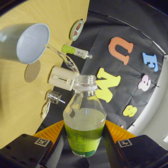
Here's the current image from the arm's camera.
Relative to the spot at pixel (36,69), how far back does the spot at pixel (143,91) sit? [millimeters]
573 millimeters
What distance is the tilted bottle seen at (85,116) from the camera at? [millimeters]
87 millimeters
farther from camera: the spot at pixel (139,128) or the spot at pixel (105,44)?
The spot at pixel (139,128)
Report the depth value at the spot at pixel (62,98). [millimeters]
786 millimeters
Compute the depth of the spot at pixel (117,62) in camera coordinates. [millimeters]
768 millimeters
